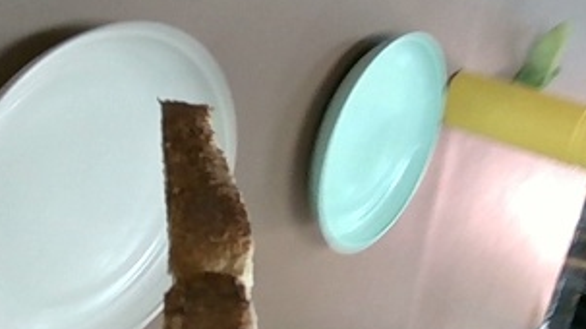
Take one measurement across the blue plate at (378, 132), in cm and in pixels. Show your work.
Real span ≈ 20.5 cm
Edges: (332, 248), (419, 33)
Span in the image = sqrt((419 - 332)^2 + (248 - 33)^2) = 232 px
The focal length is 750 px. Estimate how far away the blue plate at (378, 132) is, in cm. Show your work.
Distance from the camera = focal length * real span / span in the image = 750 * 20.5 / 232 = 66.3 cm
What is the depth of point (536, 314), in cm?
163.2
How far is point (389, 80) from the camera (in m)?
0.68
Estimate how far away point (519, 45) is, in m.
0.96
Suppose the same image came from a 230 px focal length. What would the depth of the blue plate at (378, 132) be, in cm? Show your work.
Distance from the camera = focal length * real span / span in the image = 230 * 20.5 / 232 = 20.3 cm
